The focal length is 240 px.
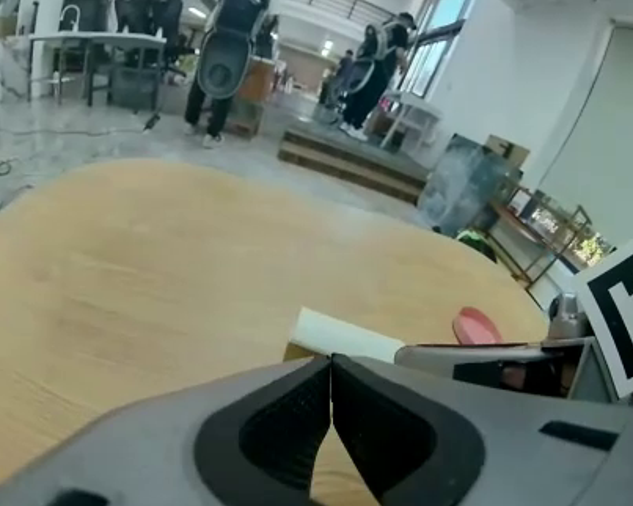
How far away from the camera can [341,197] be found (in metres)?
1.754

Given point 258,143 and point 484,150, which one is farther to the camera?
point 258,143

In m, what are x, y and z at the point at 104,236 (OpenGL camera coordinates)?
(-0.232, 0.015, -0.213)

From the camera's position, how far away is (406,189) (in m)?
2.264

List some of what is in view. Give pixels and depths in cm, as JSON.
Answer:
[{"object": "table", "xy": [128, 277], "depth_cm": 19.4}]

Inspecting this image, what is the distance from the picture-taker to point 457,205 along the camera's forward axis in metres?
1.722

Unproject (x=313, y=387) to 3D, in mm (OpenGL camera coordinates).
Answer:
(-1, -50, -84)

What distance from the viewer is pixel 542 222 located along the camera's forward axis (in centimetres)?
150.5

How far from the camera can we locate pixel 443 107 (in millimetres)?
2808

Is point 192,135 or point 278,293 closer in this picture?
point 278,293

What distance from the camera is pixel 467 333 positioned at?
28.0 centimetres

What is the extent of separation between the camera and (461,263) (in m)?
0.458

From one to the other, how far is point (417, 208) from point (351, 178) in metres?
0.714

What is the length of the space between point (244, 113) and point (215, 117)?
550 millimetres

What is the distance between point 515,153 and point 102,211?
2617 millimetres

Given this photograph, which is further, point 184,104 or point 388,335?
point 184,104

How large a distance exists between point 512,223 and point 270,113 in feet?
8.445

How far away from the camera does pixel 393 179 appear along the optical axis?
2.338m
